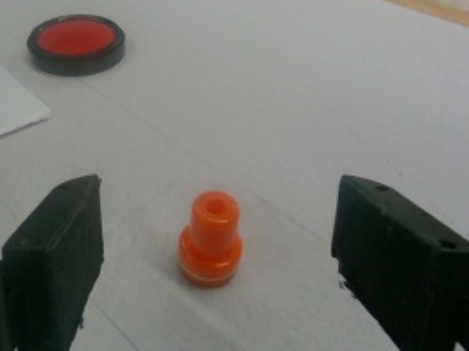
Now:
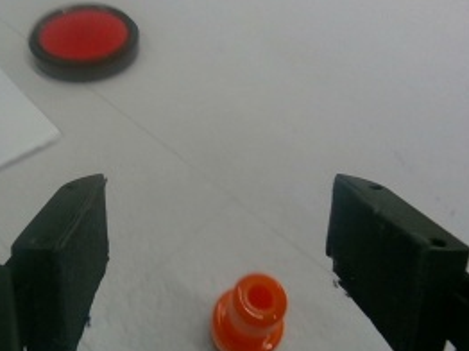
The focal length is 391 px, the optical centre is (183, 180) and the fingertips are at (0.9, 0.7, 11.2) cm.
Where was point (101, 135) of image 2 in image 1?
[89, 115]
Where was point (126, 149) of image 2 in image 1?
[111, 126]
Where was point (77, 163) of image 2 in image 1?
[67, 137]
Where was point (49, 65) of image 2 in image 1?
[44, 62]
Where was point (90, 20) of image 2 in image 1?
[82, 27]
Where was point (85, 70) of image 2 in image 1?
[76, 66]
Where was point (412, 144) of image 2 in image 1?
[366, 122]
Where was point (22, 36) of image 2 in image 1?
[21, 41]
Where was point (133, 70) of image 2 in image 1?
[120, 67]
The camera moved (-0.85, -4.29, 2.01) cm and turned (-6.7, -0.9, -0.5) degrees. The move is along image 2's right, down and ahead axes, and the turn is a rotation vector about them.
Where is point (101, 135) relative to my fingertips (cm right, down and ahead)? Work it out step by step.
Same point in image 1: (89, 115)
Lens distortion: small
With the camera's turn undone = (89, 115) rotated by (6.7, 0.9, 0.5) degrees = (94, 66)
Shift in y = 66 − 135 = -69 px
Pixels from centre = 66 − 180 = -114 px
Depth = (focal length × move down − pixels from centre × move ahead) ÷ shift = (391 × (-4.29) − (-114) × 2.01) ÷ (-69) = (-1677.39 − (-229.14)) ÷ (-69) = -1448.25 ÷ (-69) = 21.0 cm
Right of the camera = (x − centre x) × depth ÷ focal length = (101 − 183) × 21.0 ÷ 391 = -4.4 cm
Down from the camera = (y − centre y) × depth ÷ focal length = (135 − 180) × 21.0 ÷ 391 = -2.4 cm
Offset = (right, down, depth) − fingertips = (-4.4, -2.4, 21.0) − (0.9, 0.7, 11.2) = (-5.3, -3.1, 9.8) cm
If I closed now, would that point be between the fingertips? no
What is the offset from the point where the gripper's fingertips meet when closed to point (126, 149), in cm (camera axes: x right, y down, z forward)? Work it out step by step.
Same point in image 1: (111, 126)
Lens distortion: small
With the camera's turn undone = (111, 126) rotated by (6.7, 0.9, 0.5) degrees = (116, 78)
Shift in y = 78 − 149 = -71 px
Pixels from centre = 78 − 180 = -102 px
Depth = (focal length × move down − pixels from centre × move ahead) ÷ shift = (391 × (-4.29) − (-102) × 2.01) ÷ (-71) = (-1677.39 − (-205.02)) ÷ (-71) = -1472.37 ÷ (-71) = 20.7 cm
Right of the camera = (x − centre x) × depth ÷ focal length = (126 − 183) × 20.7 ÷ 391 = -3.0 cm
Down from the camera = (y − centre y) × depth ÷ focal length = (149 − 180) × 20.7 ÷ 391 = -1.6 cm
Offset = (right, down, depth) − fingertips = (-3.0, -1.6, 20.7) − (0.9, 0.7, 11.2) = (-3.9, -2.3, 9.5) cm
If I closed now, would that point be between the fingertips? no
